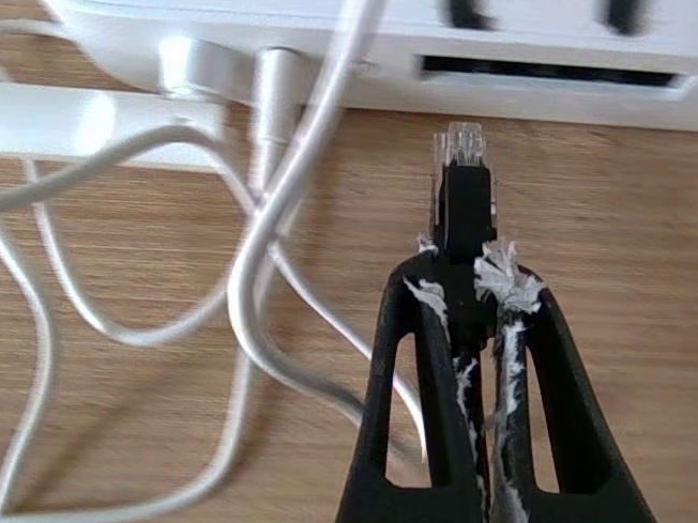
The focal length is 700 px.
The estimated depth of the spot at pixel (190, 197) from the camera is 17.5 centimetres.
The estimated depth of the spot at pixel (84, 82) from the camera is 18.3 centimetres.
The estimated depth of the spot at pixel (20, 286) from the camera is 17.3 centimetres.
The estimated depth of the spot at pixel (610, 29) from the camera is 13.8 centimetres.
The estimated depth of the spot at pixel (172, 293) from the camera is 17.0 centimetres.
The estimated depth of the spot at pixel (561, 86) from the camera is 15.7 centimetres.
